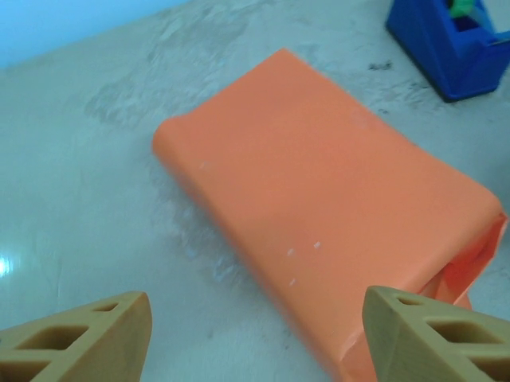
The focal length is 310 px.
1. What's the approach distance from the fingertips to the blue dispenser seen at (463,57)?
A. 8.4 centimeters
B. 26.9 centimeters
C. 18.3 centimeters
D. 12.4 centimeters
B. 26.9 centimeters
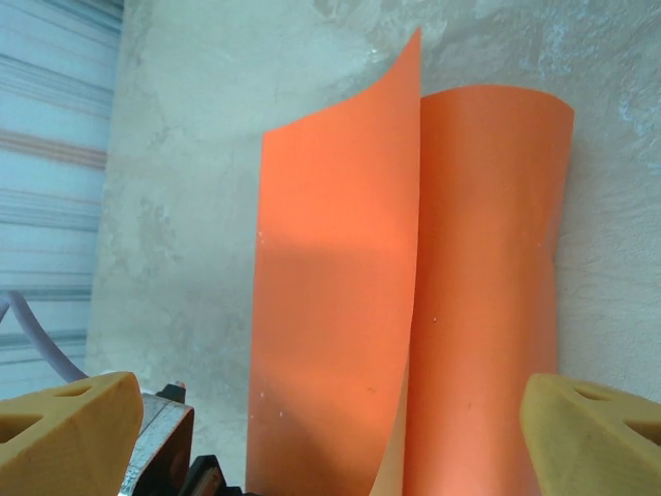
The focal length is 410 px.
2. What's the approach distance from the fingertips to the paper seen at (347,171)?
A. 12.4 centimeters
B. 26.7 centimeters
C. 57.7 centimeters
A. 12.4 centimeters
